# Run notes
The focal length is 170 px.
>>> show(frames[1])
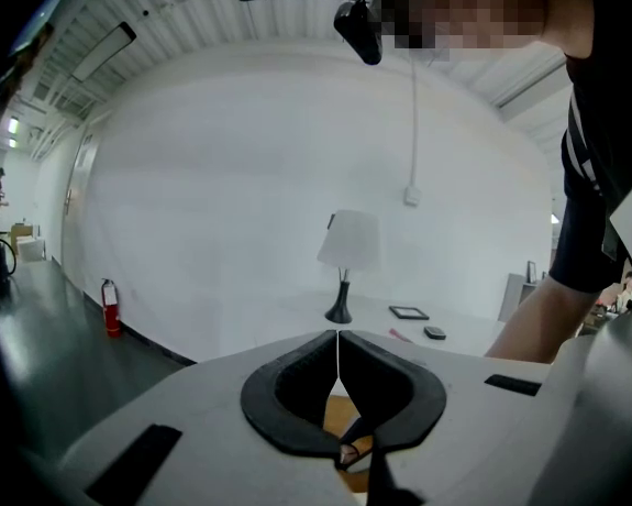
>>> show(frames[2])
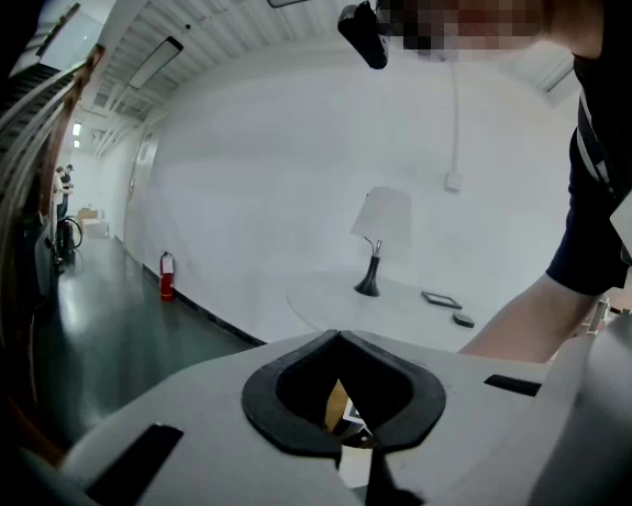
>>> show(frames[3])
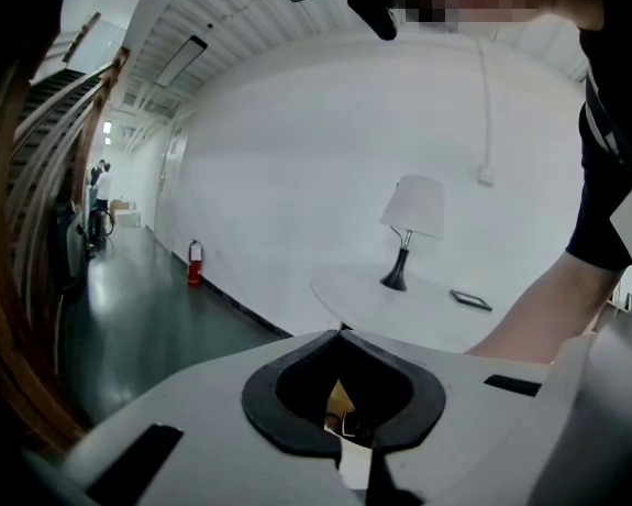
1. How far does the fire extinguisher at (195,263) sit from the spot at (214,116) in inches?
63.0 inches.
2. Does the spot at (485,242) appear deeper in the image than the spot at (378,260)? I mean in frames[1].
Yes.
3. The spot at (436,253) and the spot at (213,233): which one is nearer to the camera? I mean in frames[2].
The spot at (436,253).
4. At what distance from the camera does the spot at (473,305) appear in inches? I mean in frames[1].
32.3 inches.
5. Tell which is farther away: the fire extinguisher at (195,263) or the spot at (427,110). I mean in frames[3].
The fire extinguisher at (195,263).
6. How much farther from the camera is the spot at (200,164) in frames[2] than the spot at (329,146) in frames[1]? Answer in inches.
15.5 inches.
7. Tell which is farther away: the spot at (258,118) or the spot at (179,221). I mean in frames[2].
The spot at (179,221).
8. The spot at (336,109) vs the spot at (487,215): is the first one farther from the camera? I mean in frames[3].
Yes.
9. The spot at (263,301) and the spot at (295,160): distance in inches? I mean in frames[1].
29.9 inches.
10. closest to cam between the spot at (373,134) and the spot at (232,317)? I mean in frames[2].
The spot at (373,134).
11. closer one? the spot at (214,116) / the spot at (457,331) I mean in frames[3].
The spot at (457,331).
